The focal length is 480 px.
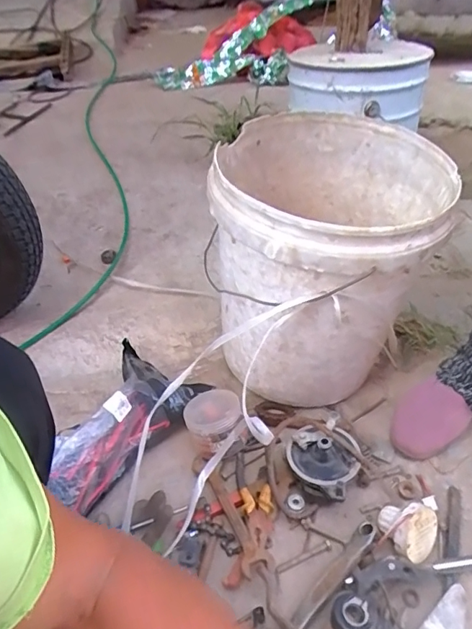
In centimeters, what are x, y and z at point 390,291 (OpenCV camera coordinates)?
(19.5, -2.9, 60.7)

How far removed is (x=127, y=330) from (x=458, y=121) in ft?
3.722

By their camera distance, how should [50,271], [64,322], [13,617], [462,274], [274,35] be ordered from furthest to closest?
[274,35], [462,274], [50,271], [64,322], [13,617]

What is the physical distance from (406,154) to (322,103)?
35.5cm

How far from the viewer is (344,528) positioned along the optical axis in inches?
25.12

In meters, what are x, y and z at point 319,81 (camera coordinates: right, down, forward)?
(0.170, -0.474, 0.976)

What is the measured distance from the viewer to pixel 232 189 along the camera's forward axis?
1.845 feet

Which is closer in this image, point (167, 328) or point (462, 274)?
point (167, 328)

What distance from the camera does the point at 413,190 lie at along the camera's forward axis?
2.357 feet

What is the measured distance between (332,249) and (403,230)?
0.265 ft

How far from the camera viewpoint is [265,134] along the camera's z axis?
732 mm

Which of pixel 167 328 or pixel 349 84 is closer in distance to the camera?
pixel 167 328

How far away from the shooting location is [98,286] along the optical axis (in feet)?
2.968

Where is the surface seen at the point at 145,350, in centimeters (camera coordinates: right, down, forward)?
(-16.1, 6.5, 85.0)

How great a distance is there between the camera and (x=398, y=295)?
0.629m

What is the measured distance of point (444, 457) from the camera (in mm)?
719

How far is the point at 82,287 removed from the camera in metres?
0.914

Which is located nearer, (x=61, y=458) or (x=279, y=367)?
(x=61, y=458)

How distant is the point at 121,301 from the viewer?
90.5 centimetres

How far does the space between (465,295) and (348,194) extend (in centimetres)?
38.3

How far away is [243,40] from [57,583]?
1.699 m

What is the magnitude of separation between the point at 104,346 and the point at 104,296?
0.109m

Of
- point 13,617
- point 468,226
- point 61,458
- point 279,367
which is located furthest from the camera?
point 468,226
